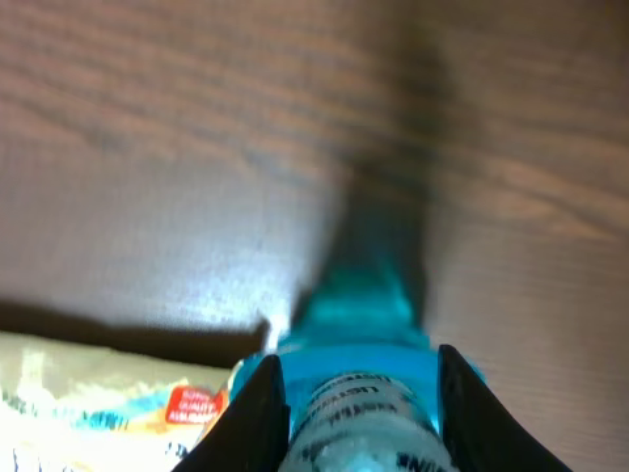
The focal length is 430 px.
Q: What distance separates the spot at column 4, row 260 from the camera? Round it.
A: 24 cm
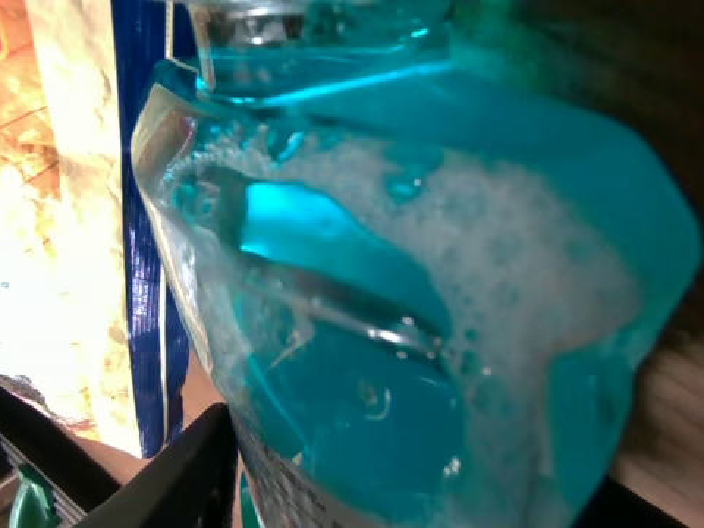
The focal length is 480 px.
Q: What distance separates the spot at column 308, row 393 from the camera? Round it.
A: 6 cm
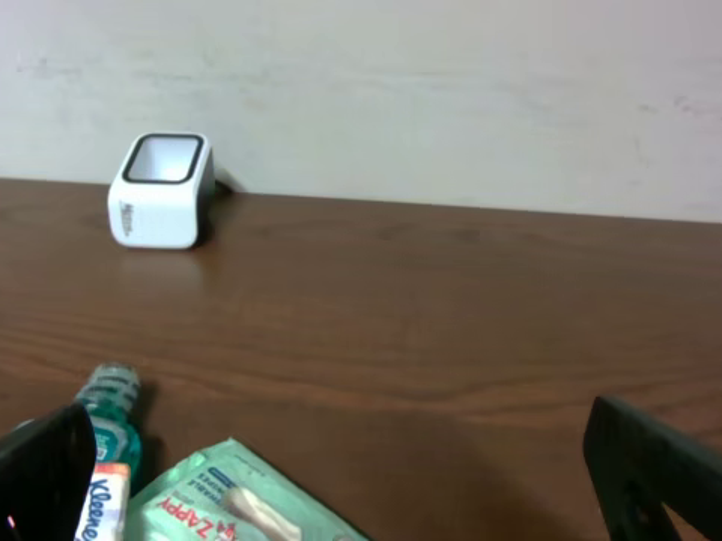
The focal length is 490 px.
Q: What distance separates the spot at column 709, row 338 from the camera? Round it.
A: 41 cm
